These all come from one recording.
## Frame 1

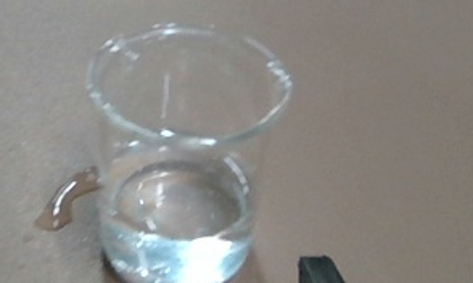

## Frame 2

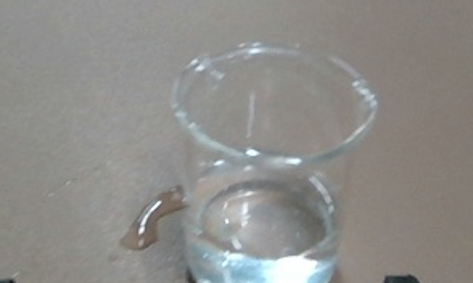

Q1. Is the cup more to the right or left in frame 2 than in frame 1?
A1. right

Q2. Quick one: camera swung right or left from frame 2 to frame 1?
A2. right

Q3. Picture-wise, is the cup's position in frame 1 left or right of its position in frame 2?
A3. left

